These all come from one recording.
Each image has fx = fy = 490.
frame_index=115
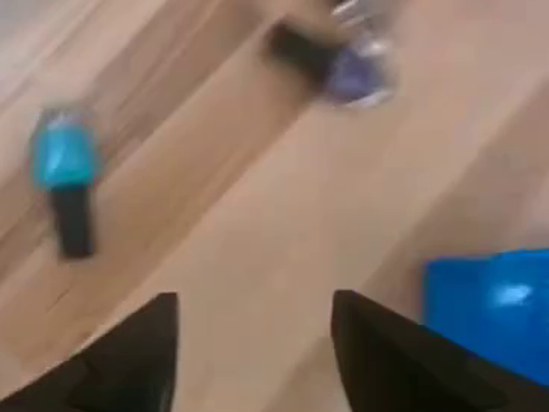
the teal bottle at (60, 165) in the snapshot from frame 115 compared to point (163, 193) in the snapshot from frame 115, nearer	the teal bottle at (60, 165) in the snapshot from frame 115
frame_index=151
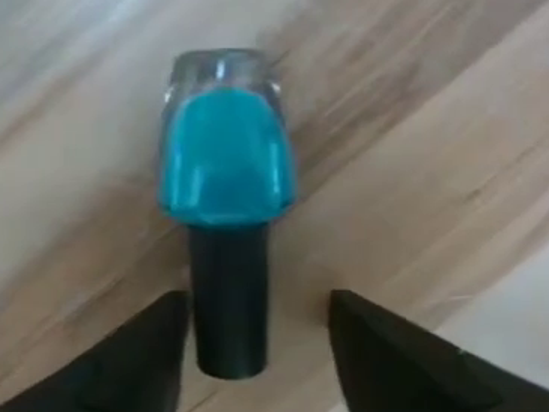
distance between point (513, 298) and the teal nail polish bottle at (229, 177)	76 millimetres
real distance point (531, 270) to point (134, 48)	98 millimetres
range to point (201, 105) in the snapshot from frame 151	80 millimetres
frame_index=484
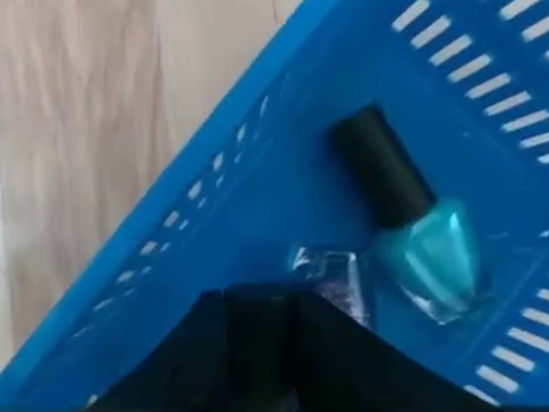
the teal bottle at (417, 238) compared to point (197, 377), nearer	point (197, 377)
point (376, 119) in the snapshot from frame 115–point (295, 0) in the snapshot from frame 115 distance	71 millimetres
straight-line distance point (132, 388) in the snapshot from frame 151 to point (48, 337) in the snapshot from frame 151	52 millimetres
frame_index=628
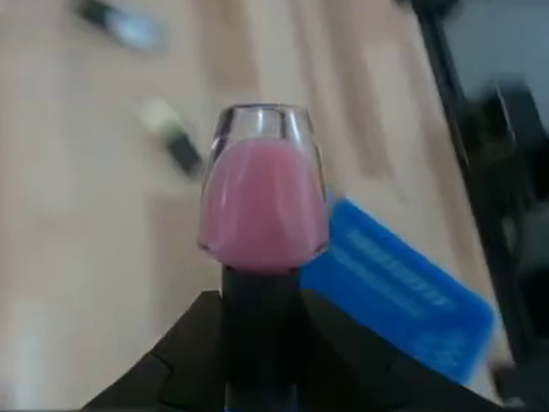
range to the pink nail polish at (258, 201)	81 millimetres
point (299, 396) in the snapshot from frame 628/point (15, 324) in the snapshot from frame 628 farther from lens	point (15, 324) in the snapshot from frame 628
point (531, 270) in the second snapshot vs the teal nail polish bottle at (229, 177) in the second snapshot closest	the teal nail polish bottle at (229, 177) in the second snapshot
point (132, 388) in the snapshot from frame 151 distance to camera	61 millimetres
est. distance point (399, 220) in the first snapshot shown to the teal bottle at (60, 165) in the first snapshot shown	173 millimetres
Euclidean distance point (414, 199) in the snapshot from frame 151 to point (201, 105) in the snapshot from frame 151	52 millimetres
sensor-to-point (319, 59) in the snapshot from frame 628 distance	377 millimetres
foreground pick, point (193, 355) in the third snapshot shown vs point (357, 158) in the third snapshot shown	point (193, 355) in the third snapshot shown
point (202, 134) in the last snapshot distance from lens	333 millimetres
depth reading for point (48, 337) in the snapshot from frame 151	102 millimetres
